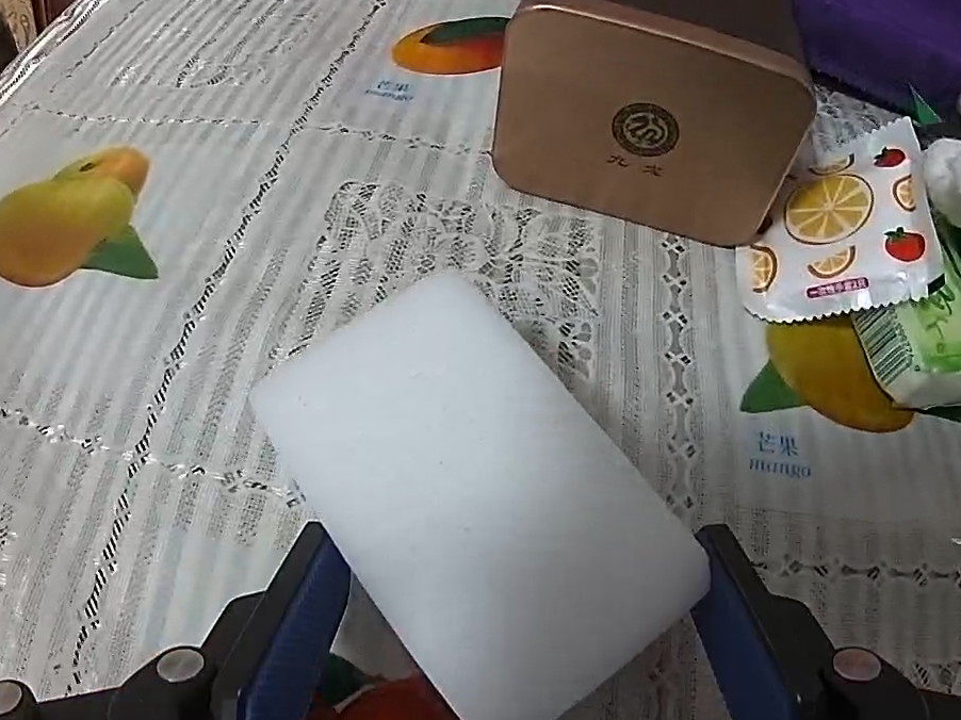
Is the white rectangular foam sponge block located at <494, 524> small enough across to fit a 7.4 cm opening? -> Yep
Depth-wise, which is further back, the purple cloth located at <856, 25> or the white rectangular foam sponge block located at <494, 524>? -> The purple cloth
